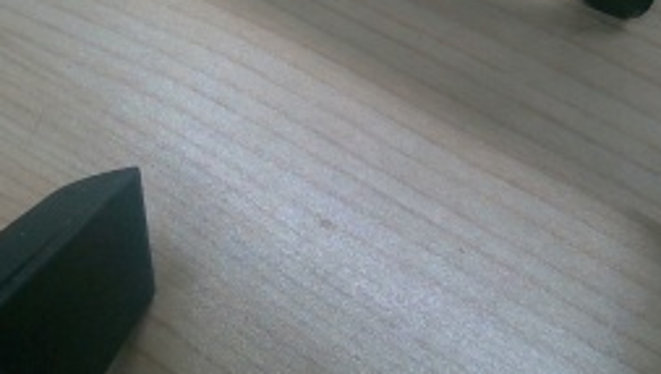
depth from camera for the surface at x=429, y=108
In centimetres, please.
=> 11.0 cm
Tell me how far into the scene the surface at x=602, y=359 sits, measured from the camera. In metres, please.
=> 0.089 m
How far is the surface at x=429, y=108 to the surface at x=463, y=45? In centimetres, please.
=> 1.8 cm
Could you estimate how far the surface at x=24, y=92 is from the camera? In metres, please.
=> 0.114 m
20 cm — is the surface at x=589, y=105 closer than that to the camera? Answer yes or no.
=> yes
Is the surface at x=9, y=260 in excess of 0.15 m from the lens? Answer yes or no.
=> no
